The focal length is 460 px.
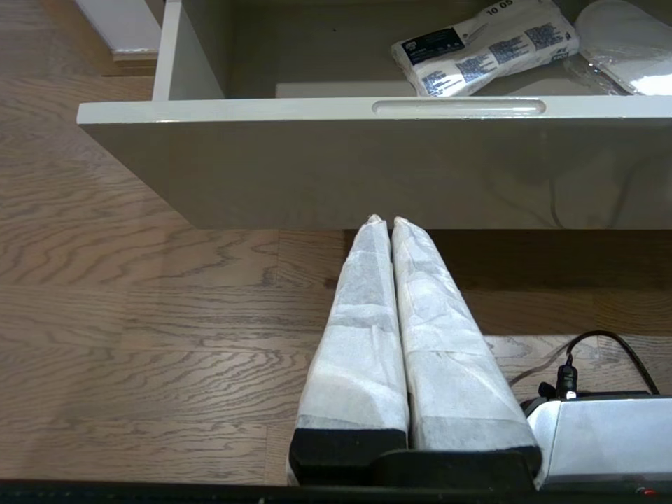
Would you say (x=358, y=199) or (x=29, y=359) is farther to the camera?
(x=29, y=359)

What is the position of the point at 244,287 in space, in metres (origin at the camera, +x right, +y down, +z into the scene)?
(-0.182, 0.072, 0.930)

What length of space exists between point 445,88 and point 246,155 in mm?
270

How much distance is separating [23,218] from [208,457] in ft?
2.175

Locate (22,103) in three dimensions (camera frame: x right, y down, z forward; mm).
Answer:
(-749, -356, 1113)

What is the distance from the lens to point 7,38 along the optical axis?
117.8 cm

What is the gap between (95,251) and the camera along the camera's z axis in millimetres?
979

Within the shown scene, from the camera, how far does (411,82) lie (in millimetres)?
573

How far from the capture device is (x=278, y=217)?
1.685 feet

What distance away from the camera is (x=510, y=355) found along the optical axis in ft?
2.793

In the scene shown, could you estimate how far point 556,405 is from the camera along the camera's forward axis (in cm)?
58.7

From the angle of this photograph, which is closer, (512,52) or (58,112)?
(512,52)

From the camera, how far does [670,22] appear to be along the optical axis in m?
0.528

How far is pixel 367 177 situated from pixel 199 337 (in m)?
0.617

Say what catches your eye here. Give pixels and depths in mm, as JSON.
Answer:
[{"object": "packet", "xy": [484, 46], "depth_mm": 528}]

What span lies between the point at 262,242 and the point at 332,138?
24.42 inches

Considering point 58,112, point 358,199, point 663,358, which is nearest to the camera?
point 358,199

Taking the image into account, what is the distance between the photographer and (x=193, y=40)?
1.551ft
